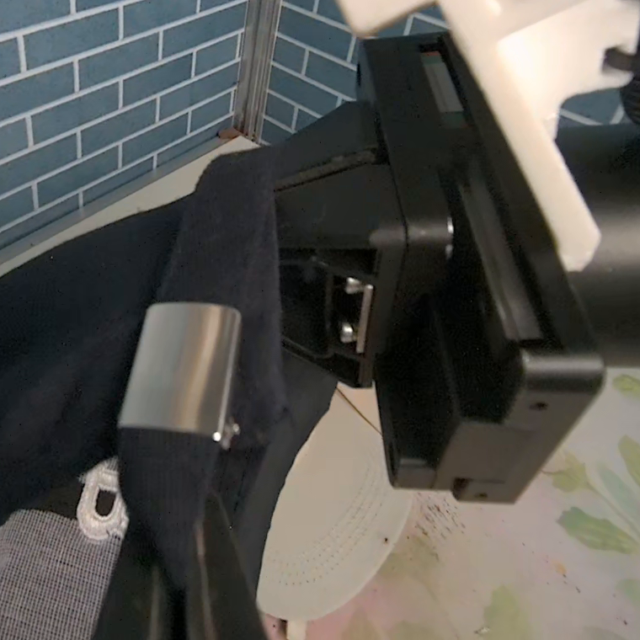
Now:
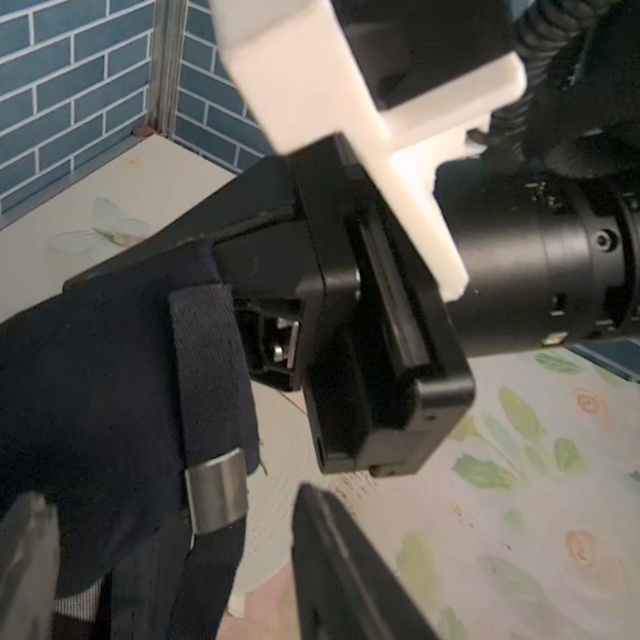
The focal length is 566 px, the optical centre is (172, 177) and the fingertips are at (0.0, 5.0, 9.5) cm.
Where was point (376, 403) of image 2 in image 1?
[467, 393]
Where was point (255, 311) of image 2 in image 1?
[320, 266]
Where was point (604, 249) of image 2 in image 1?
out of view
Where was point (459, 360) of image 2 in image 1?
[583, 334]
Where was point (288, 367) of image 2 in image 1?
[358, 351]
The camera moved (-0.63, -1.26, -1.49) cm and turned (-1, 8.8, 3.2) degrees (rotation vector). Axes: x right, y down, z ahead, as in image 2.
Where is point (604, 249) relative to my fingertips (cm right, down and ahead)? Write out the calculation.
In image 1: out of view, so can't triangulate
Depth: about 15.1 cm
Right of the camera = (x - centre x) * depth / focal length = (604 - 172) * 15.1 / 566 = 11.5 cm
Down from the camera = (y - centre y) * depth / focal length = (249 - 177) * 15.1 / 566 = 1.9 cm
Offset = (right, down, depth) - fingertips = (11.5, 1.9, 15.1) - (0.0, 5.0, 9.5) = (11.5, -3.1, 5.6) cm
Would closing now pinch that exact spot? no
